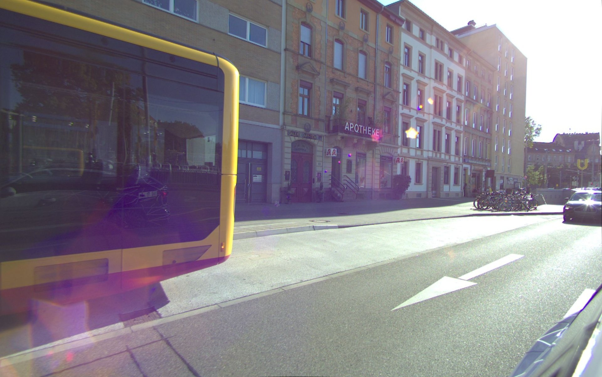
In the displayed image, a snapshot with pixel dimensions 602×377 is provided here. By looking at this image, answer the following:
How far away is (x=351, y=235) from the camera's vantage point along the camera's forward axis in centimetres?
851

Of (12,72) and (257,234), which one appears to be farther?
(257,234)

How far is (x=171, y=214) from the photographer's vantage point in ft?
12.7

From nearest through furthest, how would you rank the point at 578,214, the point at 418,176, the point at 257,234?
the point at 257,234 < the point at 578,214 < the point at 418,176

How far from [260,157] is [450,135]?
987 inches

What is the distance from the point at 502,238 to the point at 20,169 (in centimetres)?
1102

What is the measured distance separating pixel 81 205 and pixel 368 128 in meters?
21.4

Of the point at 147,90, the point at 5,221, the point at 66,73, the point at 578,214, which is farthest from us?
the point at 578,214

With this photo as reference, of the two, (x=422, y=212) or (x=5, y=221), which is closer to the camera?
(x=5, y=221)

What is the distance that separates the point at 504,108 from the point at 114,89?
174 feet

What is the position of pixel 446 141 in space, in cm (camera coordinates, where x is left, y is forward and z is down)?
(-1613, 3360, -453)

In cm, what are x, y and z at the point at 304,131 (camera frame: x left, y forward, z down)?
(-50, 2016, -332)

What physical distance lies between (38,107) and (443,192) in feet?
113

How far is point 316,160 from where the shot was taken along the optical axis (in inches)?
826

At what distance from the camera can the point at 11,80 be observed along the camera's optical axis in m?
3.07

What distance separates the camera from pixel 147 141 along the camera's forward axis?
3667mm

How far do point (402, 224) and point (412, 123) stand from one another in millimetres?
20788

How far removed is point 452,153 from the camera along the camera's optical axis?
3452cm

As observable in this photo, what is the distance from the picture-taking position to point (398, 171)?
27.6m

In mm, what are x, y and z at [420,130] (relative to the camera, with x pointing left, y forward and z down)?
(-12152, 30542, -5106)

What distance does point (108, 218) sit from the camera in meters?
3.49

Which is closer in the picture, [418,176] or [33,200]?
[33,200]

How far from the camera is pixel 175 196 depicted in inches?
154
